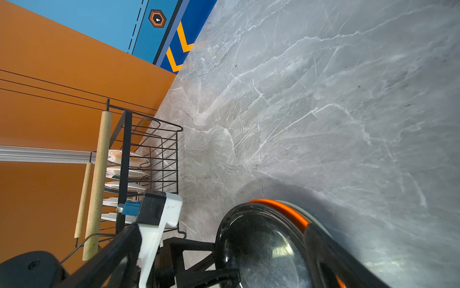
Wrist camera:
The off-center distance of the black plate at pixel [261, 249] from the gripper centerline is five centimetres to the right.
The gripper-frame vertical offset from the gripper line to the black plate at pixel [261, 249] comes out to twelve centimetres down.
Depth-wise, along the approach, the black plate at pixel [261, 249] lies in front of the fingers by six centimetres.
